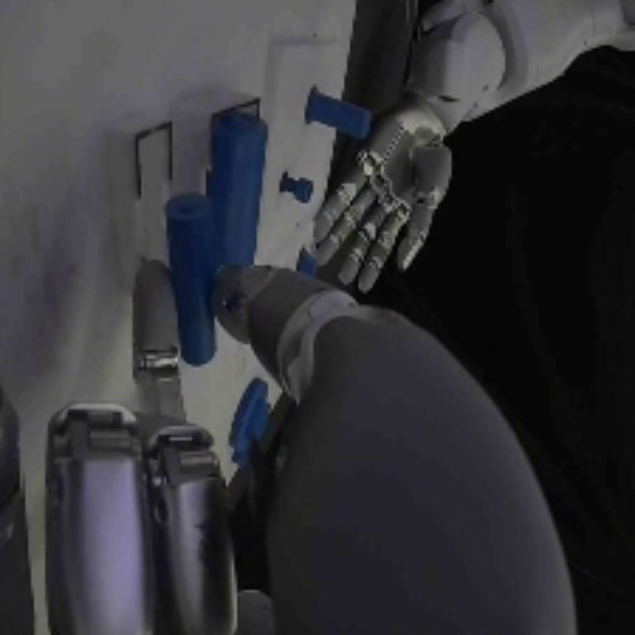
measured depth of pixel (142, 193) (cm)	12.0
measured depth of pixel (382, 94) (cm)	53.7
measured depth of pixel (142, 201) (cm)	12.1
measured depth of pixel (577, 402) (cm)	89.2
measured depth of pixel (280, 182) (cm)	24.6
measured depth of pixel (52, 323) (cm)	10.4
